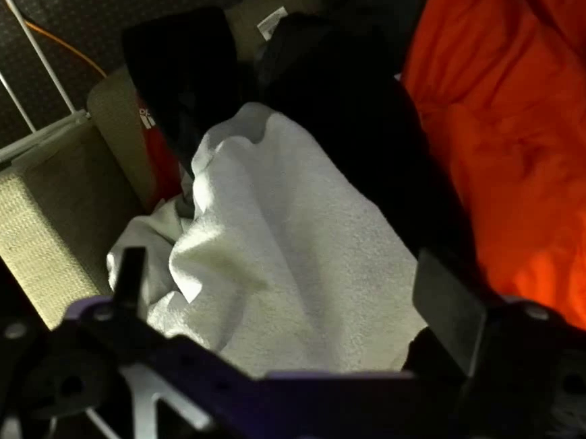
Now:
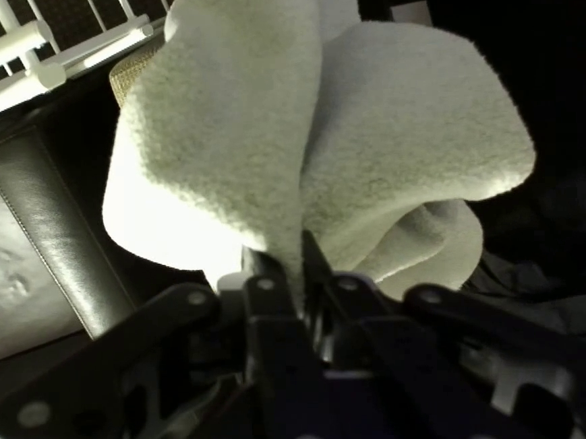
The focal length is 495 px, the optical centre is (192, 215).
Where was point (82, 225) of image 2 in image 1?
out of view
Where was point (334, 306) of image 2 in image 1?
on the gripper
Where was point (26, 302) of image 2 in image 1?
out of view
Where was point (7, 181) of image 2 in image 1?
out of view
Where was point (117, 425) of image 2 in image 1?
on the gripper
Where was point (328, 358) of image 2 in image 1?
on the gripper
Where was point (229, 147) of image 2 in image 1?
out of view
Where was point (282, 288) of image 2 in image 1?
on the gripper
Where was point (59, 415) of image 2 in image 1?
on the gripper
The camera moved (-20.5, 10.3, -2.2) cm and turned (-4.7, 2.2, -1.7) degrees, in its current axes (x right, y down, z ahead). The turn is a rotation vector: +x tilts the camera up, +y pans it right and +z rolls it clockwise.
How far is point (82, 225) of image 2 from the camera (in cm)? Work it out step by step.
Match in image 1: out of view, so can't triangulate
Depth ≈ 74.6 cm
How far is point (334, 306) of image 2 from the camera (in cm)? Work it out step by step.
Match in image 1: it moves with the camera, so can't triangulate
Depth ≈ 12.5 cm
